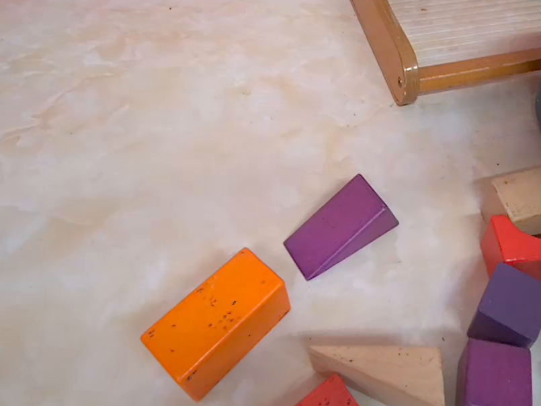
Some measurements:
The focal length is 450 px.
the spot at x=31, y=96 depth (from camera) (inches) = 14.9
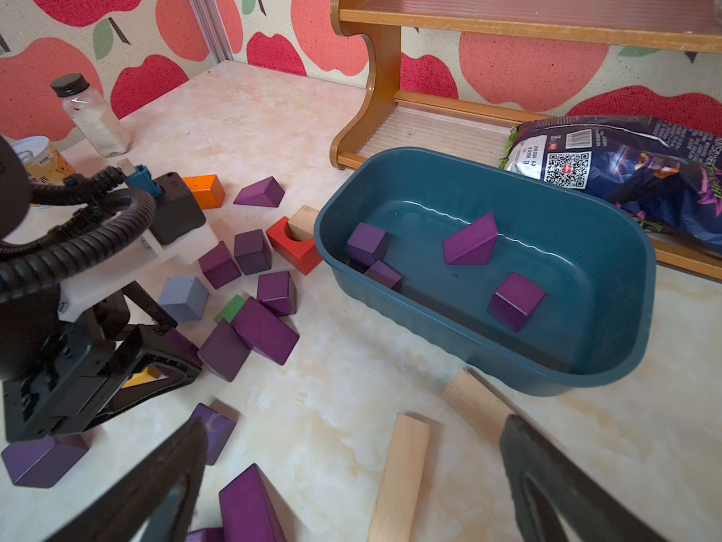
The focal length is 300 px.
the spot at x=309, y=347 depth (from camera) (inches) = 10.8
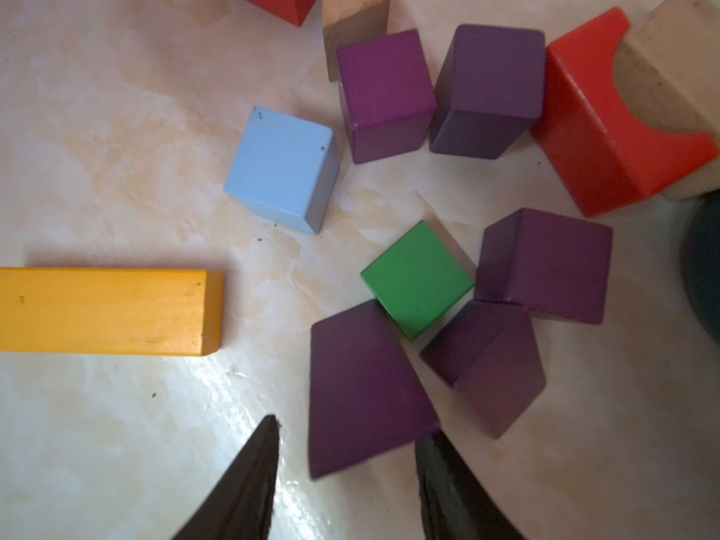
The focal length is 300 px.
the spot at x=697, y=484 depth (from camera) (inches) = 4.8
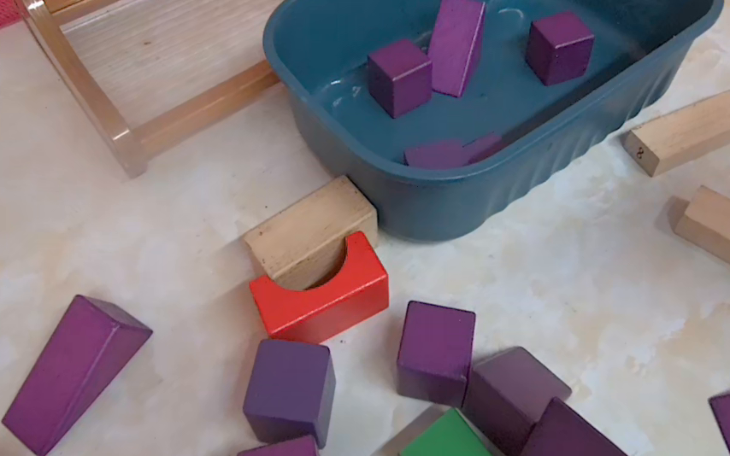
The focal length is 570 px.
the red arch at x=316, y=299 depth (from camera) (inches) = 10.1
